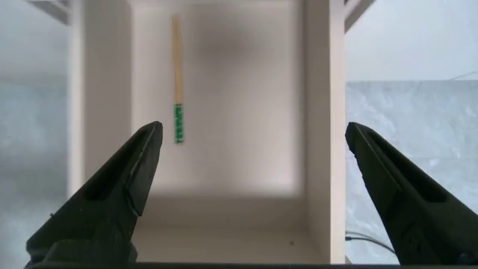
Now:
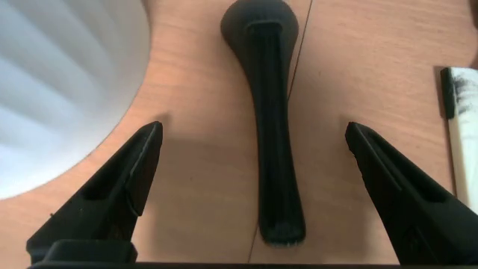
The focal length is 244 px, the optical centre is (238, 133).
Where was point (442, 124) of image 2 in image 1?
out of view
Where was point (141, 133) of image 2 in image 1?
on the gripper
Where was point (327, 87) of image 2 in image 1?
out of view
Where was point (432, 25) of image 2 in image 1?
out of view
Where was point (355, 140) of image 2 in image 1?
on the gripper
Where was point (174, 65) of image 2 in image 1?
out of view
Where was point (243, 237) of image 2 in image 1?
out of view
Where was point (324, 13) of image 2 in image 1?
out of view
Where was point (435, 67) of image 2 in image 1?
out of view
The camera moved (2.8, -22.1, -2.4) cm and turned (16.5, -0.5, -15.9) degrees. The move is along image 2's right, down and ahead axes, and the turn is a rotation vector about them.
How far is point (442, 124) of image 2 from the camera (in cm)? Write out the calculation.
In image 1: out of view, so can't triangulate
Depth by eye ≈ 13.5 cm
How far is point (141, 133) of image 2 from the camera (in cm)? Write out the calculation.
In image 1: it moves with the camera, so can't triangulate
Depth by eye ≈ 11.2 cm
